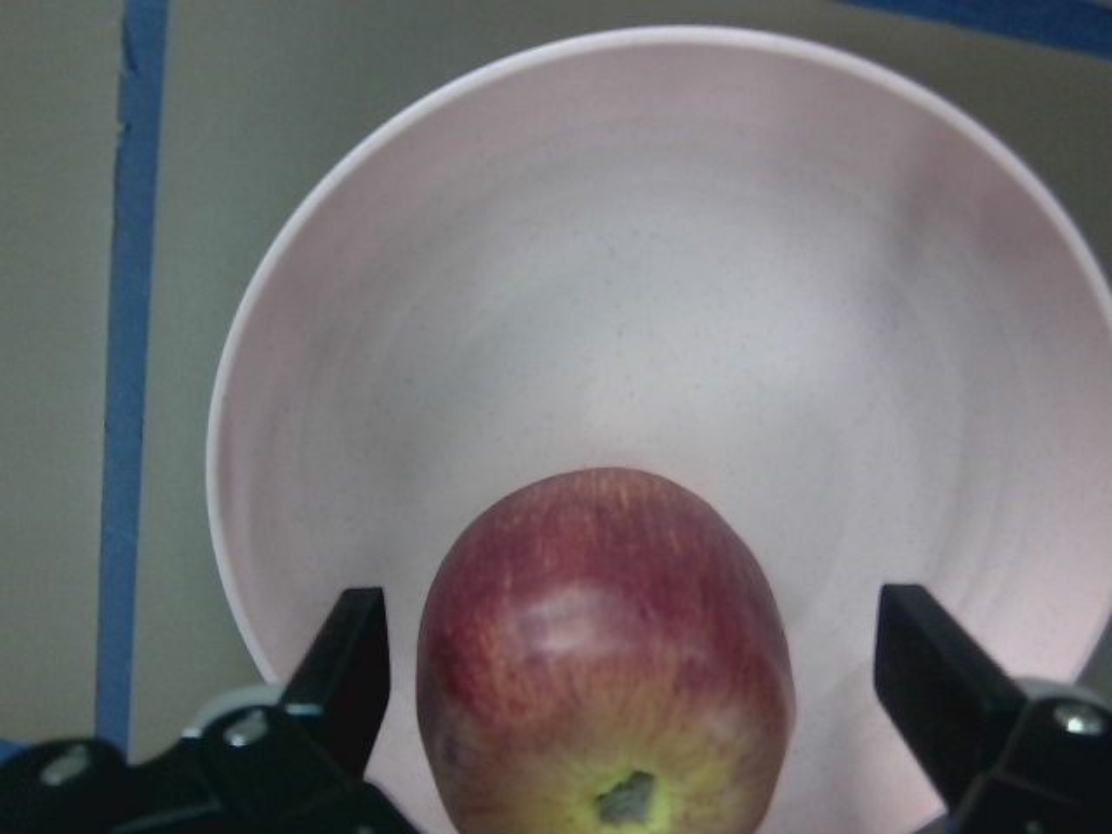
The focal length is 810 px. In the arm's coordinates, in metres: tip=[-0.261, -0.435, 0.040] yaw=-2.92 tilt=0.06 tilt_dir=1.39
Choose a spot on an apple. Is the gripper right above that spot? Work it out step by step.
Apple: at (603, 669)
Where the gripper would land: (628, 611)
Offset right in the image ≈ -0.004 m
Offset up in the image ≈ 0.004 m
Image right, in the arm's axes = (cos(yaw), sin(yaw)) = (cos(-2.92), sin(-2.92)) = (-0.976, -0.220)
Image up, in the arm's axes = (-sin(yaw), cos(yaw)) = (0.220, -0.976)
Move = offset right × image right + offset up × image up = -0.004 × (-0.976, -0.220) + 0.004 × (0.220, -0.976) = (0.005, -0.003) m
Goal = tip + move = (-0.261, -0.435) + (0.005, -0.003) = (-0.256, -0.438) m
Length of the move = √(0.005² + (-0.003)²) = 0.006 m
Lined up (within 0.02 m)? 0.006 < 0.02, so yes
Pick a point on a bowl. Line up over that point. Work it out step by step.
Bowl: at (723, 261)
Where the gripper would land: (628, 611)
Offset right in the image ≈ 0.023 m
Offset up in the image ≈ 0.065 m
Image right, in the arm's axes = (cos(yaw), sin(yaw)) = (cos(-2.92), sin(-2.92)) = (-0.976, -0.220)
Image up, in the arm's axes = (-sin(yaw), cos(yaw)) = (0.220, -0.976)
Move = offset right × image right + offset up × image up = 0.023 × (-0.976, -0.220) + 0.065 × (0.220, -0.976) = (-0.008, -0.068) m
Goal = tip + move = (-0.261, -0.435) + (-0.008, -0.068) = (-0.269, -0.503) m
Length of the move = √((-0.008)² + (-0.068)²) = 0.068 m
Lined up already (within 0.02 m)? 0.068 ≥ 0.02, so no
